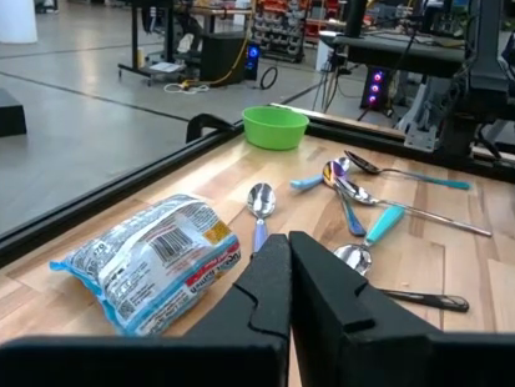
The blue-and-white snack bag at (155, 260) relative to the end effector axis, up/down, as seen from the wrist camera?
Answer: 10.5 centimetres down in the wrist view.
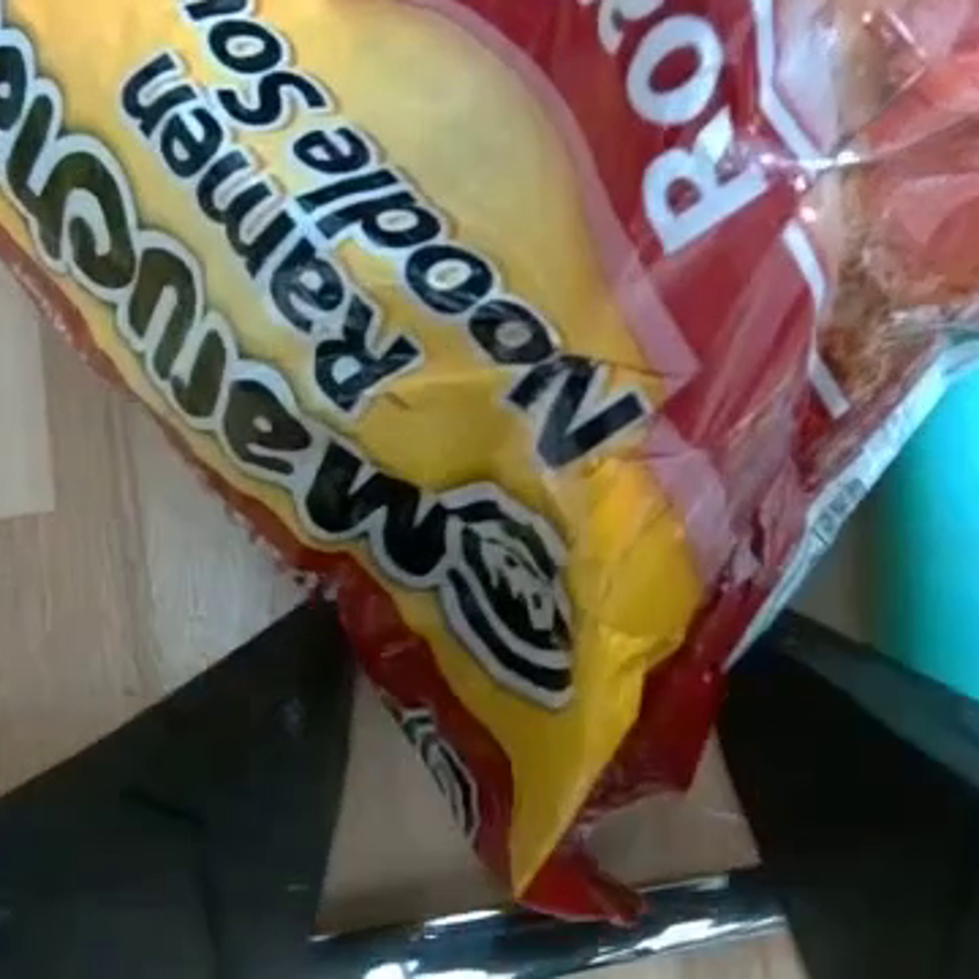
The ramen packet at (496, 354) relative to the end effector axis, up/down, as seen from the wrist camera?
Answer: 4.2 centimetres up in the wrist view.
